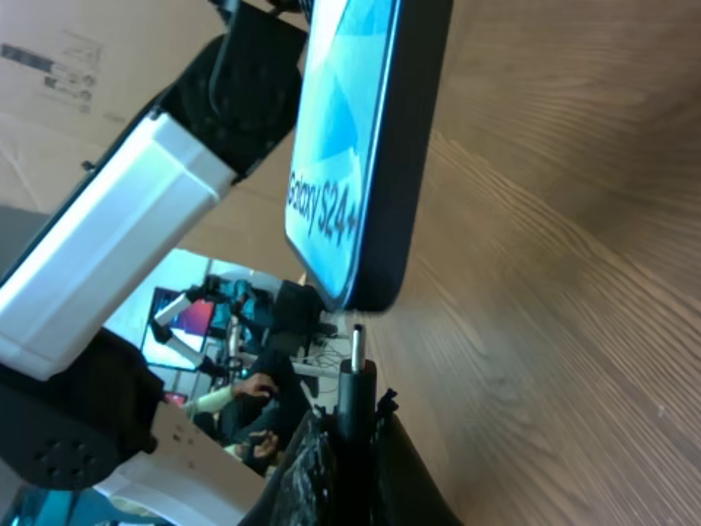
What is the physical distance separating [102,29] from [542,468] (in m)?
0.813

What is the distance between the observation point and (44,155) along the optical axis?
0.763m

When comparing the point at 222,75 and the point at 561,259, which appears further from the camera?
the point at 561,259

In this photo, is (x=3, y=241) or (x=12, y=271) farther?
(x=3, y=241)

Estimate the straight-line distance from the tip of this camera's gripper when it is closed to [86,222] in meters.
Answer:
0.228

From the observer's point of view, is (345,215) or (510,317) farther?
(510,317)

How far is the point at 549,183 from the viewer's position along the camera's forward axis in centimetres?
47.4

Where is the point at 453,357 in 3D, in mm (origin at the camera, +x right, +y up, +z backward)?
(122, -111, -556)

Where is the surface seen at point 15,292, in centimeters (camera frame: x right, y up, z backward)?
(-18.8, -1.7, -27.1)

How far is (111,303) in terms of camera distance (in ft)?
0.935

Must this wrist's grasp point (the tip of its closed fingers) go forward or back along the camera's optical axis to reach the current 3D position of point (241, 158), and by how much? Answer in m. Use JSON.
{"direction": "forward", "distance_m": 0.161}

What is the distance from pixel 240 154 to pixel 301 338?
3063 millimetres

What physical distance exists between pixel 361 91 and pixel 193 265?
2.652m

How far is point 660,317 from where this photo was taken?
0.323 metres

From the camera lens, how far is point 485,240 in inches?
22.06

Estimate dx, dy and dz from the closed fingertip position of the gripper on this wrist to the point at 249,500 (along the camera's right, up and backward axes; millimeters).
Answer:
(-85, -157, -291)

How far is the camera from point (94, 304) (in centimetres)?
28.2

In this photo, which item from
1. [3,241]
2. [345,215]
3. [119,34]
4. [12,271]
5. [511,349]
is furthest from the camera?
[3,241]

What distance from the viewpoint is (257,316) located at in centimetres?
320.6

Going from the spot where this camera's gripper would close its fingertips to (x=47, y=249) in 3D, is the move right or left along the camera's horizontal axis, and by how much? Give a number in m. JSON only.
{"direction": "left", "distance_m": 0.171}

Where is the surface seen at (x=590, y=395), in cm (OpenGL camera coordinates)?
(18.7, -10.3, -36.2)

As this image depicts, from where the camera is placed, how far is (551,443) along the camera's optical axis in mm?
385

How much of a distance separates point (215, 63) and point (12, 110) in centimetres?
69.0

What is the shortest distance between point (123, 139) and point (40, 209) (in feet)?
2.145

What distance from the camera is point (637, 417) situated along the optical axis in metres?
0.321

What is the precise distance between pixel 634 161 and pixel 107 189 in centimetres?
38.7

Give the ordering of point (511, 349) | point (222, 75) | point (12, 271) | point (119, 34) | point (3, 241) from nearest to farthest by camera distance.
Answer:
point (222, 75), point (12, 271), point (511, 349), point (119, 34), point (3, 241)
